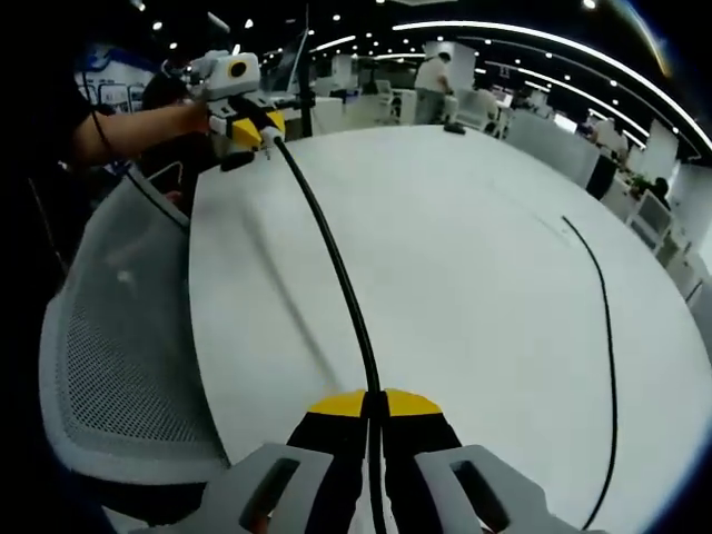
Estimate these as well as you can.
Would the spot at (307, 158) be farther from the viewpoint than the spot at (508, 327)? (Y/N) Y.
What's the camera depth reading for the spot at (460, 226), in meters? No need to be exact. 0.33
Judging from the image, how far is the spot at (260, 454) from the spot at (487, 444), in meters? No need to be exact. 0.18
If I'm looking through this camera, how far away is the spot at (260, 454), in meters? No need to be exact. 0.05
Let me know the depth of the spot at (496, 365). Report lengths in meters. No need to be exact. 0.18
